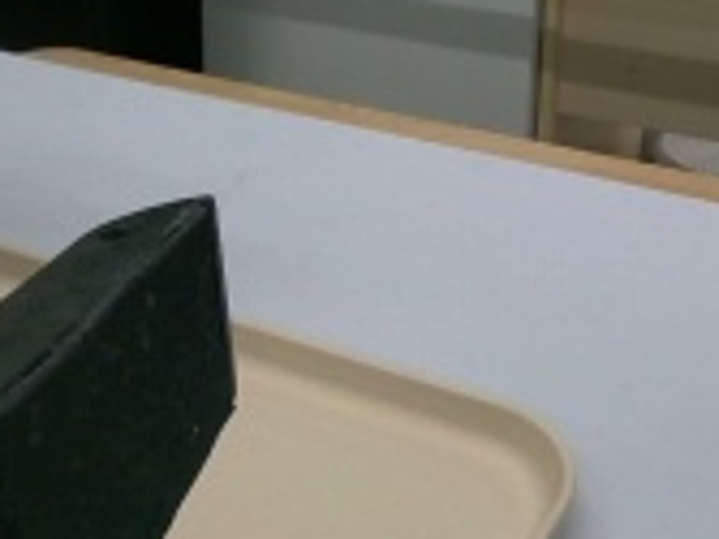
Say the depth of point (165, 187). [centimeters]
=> Approx. 46.3 cm.
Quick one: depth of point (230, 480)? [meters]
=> Approx. 0.264 m.
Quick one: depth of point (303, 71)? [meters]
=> Approx. 1.739 m.
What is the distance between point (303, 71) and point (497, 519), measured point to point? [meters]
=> Approx. 1.560 m.
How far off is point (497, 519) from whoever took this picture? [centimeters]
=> Approx. 24.5 cm.
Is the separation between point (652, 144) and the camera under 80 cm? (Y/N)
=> N.
